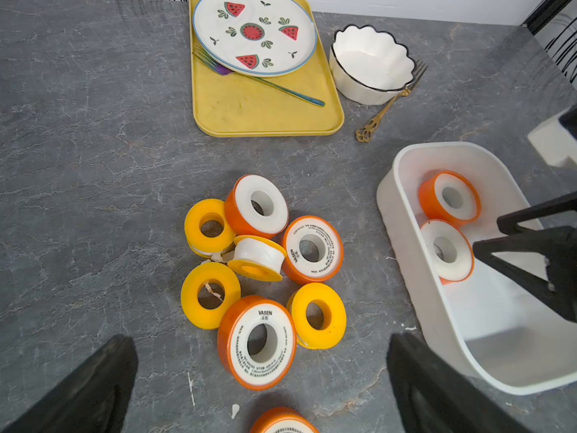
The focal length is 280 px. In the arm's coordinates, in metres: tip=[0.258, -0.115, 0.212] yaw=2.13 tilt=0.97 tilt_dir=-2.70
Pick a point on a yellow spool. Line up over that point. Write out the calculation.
Yellow spool: at (212, 272)
Spot straight below the gripper: (227, 346)
Offset right in the image ≈ -0.018 m
Offset up in the image ≈ 0.062 m
Image right, in the arm's axes = (cos(yaw), sin(yaw)) = (cos(2.13), sin(2.13)) = (-0.531, 0.848)
Image up, in the arm's axes = (-sin(yaw), cos(yaw)) = (-0.848, -0.531)
Move = offset right · image right + offset up · image up = -0.018 · (-0.531, 0.848) + 0.062 · (-0.848, -0.531) = (-0.043, -0.048) m
Goal = tip + move = (0.258, -0.115) + (-0.043, -0.048) = (0.215, -0.163) m
Distance to move = √((-0.043)² + (-0.048)²) = 0.064 m
Lined up already (within 0.02 m)? 0.064 ≥ 0.02, so no
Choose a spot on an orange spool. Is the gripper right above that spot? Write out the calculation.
Orange spool: at (259, 370)
Spot straight below the gripper: (227, 346)
Offset right in the image ≈ 0.030 m
Offset up in the image ≈ -0.019 m
Image right, in the arm's axes = (cos(yaw), sin(yaw)) = (cos(2.13), sin(2.13)) = (-0.531, 0.848)
Image up, in the arm's axes = (-sin(yaw), cos(yaw)) = (-0.848, -0.531)
Move = offset right · image right + offset up · image up = 0.030 · (-0.531, 0.848) + (-0.019) · (-0.848, -0.531) = (0.000, 0.036) m
Goal = tip + move = (0.258, -0.115) + (0.000, 0.036) = (0.258, -0.079) m
Distance to move = √(0.000² + 0.036²) = 0.036 m
Lined up (within 0.02 m)? 0.036 ≥ 0.02, so no
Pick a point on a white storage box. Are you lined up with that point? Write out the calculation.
White storage box: at (501, 337)
Spot straight below the gripper: (227, 346)
Offset right in the image ≈ 0.317 m
Offset up in the image ≈ 0.007 m
Image right, in the arm's axes = (cos(yaw), sin(yaw)) = (cos(2.13), sin(2.13)) = (-0.531, 0.848)
Image up, in the arm's axes = (-sin(yaw), cos(yaw)) = (-0.848, -0.531)
Move = offset right · image right + offset up · image up = 0.317 · (-0.531, 0.848) + 0.007 · (-0.848, -0.531) = (-0.174, 0.265) m
Goal = tip + move = (0.258, -0.115) + (-0.174, 0.265) = (0.084, 0.150) m
Distance to move = √((-0.174)² + 0.265²) = 0.317 m
Lined up (within 0.02 m)? 0.317 ≥ 0.02, so no
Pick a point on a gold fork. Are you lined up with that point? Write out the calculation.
Gold fork: at (364, 132)
Spot straight below the gripper: (227, 346)
Offset right in the image ≈ 0.194 m
Offset up in the image ≈ 0.268 m
Image right, in the arm's axes = (cos(yaw), sin(yaw)) = (cos(2.13), sin(2.13)) = (-0.531, 0.848)
Image up, in the arm's axes = (-sin(yaw), cos(yaw)) = (-0.848, -0.531)
Move = offset right · image right + offset up · image up = 0.194 · (-0.531, 0.848) + 0.268 · (-0.848, -0.531) = (-0.330, 0.022) m
Goal = tip + move = (0.258, -0.115) + (-0.330, 0.022) = (-0.072, -0.093) m
Distance to move = √((-0.330)² + 0.022²) = 0.331 m
Lined up (within 0.02 m)? 0.331 ≥ 0.02, so no
